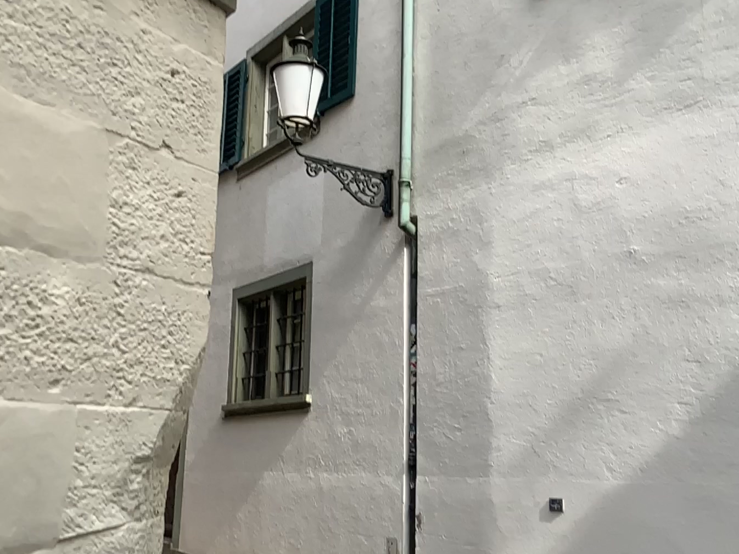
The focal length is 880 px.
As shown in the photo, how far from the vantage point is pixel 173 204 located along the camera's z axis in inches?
80.1

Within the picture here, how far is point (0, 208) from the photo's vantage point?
1666 mm

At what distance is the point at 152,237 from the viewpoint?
197 cm

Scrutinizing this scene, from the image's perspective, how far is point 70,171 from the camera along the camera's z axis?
70.9 inches

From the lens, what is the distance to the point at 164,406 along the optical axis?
1.94 meters

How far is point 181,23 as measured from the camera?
83.2 inches

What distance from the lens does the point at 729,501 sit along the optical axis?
15.5 feet

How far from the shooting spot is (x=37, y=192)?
1.74m

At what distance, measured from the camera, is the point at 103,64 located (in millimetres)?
1901

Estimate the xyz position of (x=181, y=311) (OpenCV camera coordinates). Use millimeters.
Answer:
(-429, 78, 2019)

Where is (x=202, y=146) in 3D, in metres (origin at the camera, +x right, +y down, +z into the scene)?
(-0.41, -0.32, 2.13)

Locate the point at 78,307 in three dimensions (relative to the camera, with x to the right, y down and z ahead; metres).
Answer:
(-0.59, 0.06, 1.79)
